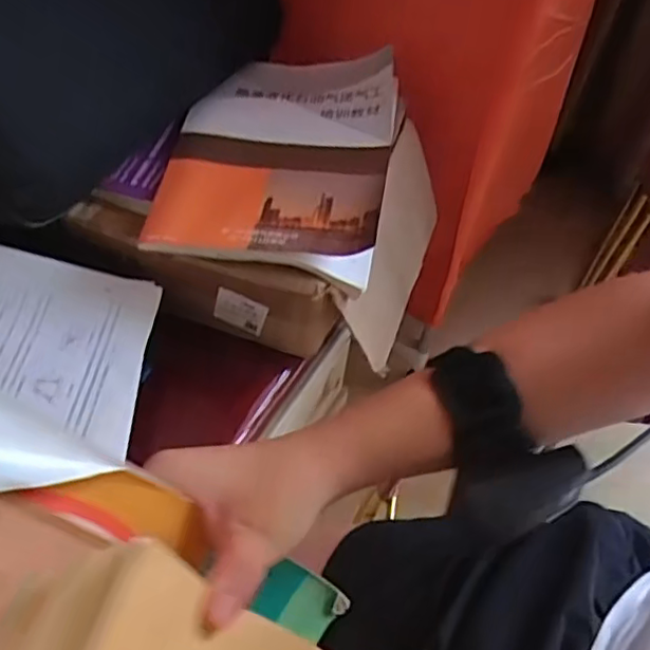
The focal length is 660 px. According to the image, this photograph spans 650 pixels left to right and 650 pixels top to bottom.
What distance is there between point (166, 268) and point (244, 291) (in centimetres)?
8.1

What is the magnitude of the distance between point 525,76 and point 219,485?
2.471ft

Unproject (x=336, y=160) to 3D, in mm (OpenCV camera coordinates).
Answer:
(11, -164, 670)

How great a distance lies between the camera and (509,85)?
34.00 inches

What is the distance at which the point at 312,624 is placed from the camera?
370 mm

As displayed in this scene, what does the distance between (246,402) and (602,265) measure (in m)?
0.523

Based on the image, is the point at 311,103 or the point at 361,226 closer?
the point at 361,226

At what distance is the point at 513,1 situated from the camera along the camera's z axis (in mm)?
688

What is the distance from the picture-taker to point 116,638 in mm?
204

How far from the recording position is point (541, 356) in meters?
0.334

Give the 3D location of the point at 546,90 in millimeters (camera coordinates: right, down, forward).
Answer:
(296, -313, 913)

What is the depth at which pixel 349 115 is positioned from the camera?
69.4 cm

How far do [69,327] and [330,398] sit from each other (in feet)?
1.464

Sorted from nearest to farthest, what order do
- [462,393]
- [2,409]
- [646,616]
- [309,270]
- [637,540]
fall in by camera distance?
[2,409] → [462,393] → [646,616] → [637,540] → [309,270]

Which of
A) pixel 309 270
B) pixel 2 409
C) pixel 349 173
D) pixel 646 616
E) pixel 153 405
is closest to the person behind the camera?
pixel 2 409

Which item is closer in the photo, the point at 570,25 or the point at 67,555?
the point at 67,555

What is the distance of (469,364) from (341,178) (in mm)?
346

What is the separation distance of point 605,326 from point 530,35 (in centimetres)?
55.4

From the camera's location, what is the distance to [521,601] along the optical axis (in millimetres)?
376

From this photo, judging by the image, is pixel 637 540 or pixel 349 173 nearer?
pixel 637 540

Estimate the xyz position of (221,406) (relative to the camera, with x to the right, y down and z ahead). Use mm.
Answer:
(-128, 100, 807)

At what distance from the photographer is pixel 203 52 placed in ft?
2.350

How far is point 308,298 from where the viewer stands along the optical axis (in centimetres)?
59.1
